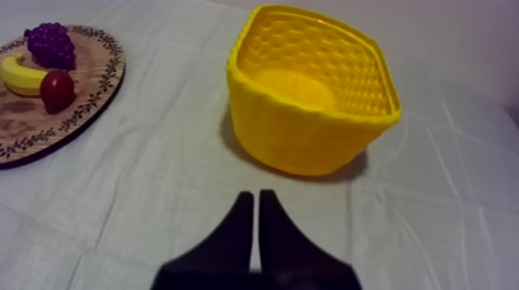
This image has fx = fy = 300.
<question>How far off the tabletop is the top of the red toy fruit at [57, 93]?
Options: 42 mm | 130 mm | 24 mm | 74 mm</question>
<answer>42 mm</answer>
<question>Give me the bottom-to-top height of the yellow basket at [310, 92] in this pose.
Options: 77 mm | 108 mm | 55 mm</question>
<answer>108 mm</answer>
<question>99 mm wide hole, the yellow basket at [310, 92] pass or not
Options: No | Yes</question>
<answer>No</answer>
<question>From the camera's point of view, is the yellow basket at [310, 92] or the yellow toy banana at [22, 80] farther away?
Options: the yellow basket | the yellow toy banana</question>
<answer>the yellow basket</answer>
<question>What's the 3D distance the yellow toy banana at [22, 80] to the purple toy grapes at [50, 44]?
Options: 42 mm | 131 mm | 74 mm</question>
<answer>74 mm</answer>
